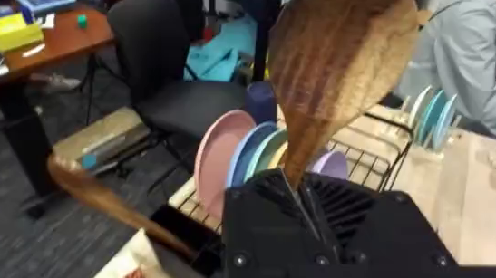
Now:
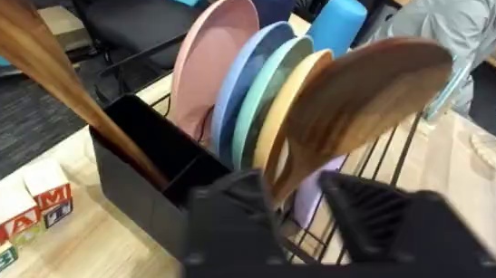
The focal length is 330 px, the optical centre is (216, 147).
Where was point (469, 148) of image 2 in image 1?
[488, 166]
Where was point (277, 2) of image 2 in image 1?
[264, 104]
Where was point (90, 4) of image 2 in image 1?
[144, 105]
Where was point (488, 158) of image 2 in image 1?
out of view
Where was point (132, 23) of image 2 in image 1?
[179, 112]
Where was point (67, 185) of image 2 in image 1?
[139, 269]
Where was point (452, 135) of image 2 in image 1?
[468, 157]
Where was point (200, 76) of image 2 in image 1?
[216, 171]
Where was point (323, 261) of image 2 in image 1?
out of view
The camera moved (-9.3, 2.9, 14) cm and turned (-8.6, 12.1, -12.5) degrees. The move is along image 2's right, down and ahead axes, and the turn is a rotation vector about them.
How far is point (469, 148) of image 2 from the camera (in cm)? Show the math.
Same point in image 1: (488, 166)
Lens distortion: small
With the camera's turn undone = (488, 166) rotated by (8.6, -12.1, 12.5) degrees = (382, 161)
Disparity in x = 382 - 469 = -87 px
Pixels from centre = 382 - 216 = 166 px
Depth = (focal length * move right - pixels from centre * move ahead) / disparity = (330 * (-9.3) - 166 * 14) / (-87) = (-3069 - 2324) / (-87) = -5393 / (-87) = 62.0 cm
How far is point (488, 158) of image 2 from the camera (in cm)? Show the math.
Same point in image 1: out of view, so can't triangulate
Depth by eye ~ 60.5 cm
